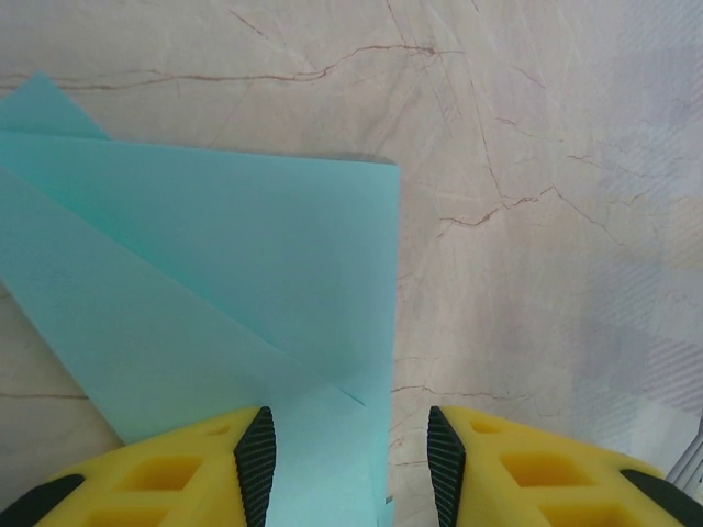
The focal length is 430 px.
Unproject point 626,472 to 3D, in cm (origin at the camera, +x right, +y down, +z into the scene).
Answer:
(4.1, 3.0, 6.2)

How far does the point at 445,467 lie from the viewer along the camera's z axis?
0.079 metres

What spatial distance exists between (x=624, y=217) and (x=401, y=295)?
16.7cm

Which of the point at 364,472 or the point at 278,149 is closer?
the point at 278,149

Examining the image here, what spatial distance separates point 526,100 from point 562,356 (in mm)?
116

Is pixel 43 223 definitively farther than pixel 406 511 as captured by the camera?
No

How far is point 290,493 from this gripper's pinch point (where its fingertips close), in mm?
26

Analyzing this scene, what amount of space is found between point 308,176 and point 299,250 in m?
0.016

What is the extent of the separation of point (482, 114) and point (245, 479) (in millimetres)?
115

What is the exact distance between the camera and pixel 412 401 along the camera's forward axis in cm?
12.8

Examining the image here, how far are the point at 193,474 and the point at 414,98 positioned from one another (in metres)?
0.096

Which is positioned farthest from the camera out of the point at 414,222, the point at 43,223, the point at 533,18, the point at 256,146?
the point at 533,18

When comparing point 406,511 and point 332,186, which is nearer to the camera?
point 332,186

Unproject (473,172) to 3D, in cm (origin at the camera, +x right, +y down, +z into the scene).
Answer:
(3.9, -2.8, 13.0)

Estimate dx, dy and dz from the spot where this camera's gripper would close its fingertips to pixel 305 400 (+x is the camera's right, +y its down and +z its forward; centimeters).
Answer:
(-1.0, -0.4, 0.7)

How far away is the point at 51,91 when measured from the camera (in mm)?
62

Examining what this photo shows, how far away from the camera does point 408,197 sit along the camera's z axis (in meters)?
0.113

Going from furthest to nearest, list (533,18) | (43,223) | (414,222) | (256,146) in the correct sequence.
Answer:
(533,18)
(414,222)
(256,146)
(43,223)

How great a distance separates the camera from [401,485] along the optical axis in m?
0.131

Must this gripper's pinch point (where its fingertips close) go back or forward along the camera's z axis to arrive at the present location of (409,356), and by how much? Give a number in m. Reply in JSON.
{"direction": "forward", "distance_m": 0.031}

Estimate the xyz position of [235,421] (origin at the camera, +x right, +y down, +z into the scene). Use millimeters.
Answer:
(-21, 29, 80)

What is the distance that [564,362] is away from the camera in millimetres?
197

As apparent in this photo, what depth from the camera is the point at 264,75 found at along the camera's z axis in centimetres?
8.2

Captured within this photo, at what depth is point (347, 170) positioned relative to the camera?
0.321ft

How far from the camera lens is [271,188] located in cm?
8.6

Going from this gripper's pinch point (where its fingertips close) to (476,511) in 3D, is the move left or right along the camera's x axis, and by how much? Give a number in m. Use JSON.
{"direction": "right", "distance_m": 0.018}
